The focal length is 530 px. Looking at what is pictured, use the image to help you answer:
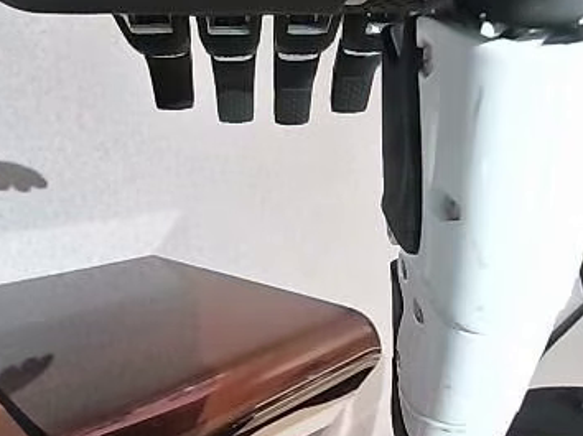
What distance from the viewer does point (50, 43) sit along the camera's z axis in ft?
2.220

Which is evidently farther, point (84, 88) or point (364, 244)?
point (364, 244)

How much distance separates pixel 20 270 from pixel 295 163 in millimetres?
523

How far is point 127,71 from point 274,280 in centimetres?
43.5

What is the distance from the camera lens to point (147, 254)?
778mm

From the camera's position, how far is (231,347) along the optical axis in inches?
17.11

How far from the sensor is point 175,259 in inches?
32.06

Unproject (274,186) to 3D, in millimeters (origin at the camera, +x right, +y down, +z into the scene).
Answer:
(-33, -57, 967)

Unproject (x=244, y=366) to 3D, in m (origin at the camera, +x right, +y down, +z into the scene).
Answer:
(-0.036, 0.110, 0.411)

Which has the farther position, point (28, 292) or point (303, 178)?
point (303, 178)

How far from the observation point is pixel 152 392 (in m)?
0.356

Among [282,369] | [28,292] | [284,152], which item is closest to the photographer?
[282,369]

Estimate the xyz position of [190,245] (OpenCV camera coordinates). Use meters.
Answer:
(-0.159, 0.043, 0.830)

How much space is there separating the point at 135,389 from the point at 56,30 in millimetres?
532

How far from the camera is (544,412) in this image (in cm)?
67.1

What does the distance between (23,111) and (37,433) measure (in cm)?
47.5

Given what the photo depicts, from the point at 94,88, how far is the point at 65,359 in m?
0.440

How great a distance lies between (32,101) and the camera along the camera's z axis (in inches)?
26.02

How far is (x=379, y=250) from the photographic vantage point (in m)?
1.188

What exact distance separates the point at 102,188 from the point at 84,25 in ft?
0.762

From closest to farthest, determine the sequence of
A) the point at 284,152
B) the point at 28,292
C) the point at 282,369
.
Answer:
the point at 282,369 < the point at 28,292 < the point at 284,152

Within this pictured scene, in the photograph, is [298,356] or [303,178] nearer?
[298,356]

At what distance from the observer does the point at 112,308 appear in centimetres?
53.9
